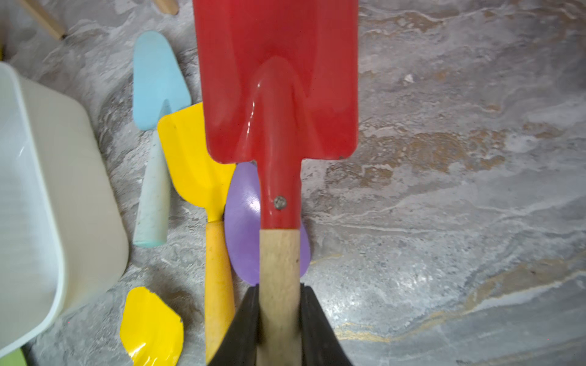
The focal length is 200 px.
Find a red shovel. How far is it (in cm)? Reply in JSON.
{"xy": [277, 51], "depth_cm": 8.6}
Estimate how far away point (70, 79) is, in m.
0.270
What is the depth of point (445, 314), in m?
0.143
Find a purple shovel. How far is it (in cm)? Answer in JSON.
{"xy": [243, 202], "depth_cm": 17.7}
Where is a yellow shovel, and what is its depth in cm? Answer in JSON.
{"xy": [200, 177], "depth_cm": 19.9}
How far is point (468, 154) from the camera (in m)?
0.144
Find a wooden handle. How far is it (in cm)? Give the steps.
Location: (279, 290)
Opposite edges: (259, 297), (299, 297)
Size in pixels = 299 - 259 = 40 px
Physical size ≈ 1.6 cm
Depth = focal length × physical size / size in pixels = 200 × 1.6 / 40 = 8.0 cm
